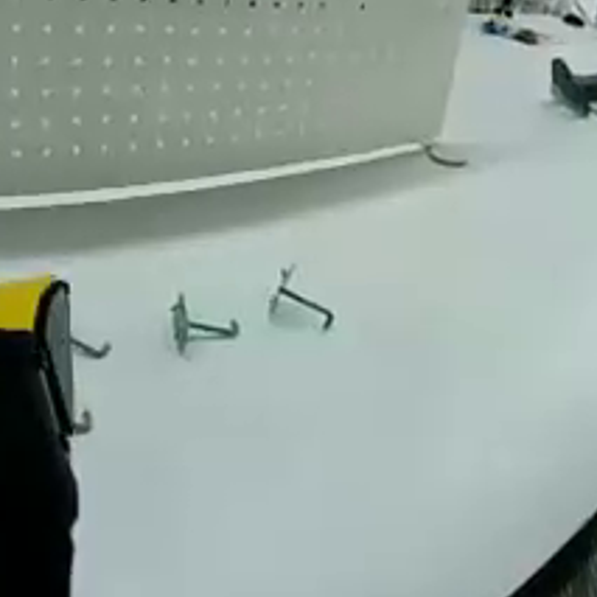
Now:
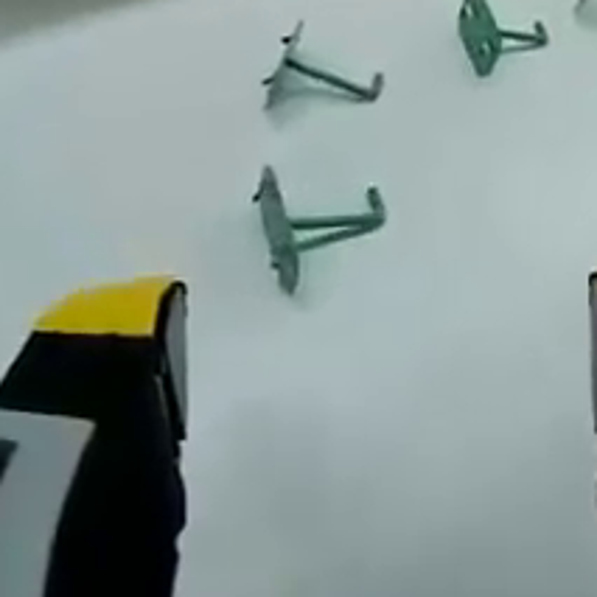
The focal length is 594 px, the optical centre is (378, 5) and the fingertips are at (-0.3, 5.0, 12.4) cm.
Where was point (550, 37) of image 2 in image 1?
[241, 332]
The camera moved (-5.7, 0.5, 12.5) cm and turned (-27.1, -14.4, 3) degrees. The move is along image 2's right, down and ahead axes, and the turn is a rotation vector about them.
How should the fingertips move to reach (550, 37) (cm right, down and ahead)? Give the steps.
Match in image 1: (241, 332)
Lens distortion: too large to triangulate
Estimated depth ≈ 28.1 cm
Right of the camera ≈ 8.4 cm
Down from the camera ≈ 1.6 cm
From the fingertips = (right, down, depth) - fingertips = (8.4, 1.6, 28.1) - (-0.3, 5.0, 12.4) = (8.7, -3.4, 15.7) cm
Would the fingertips close on that exact spot? no
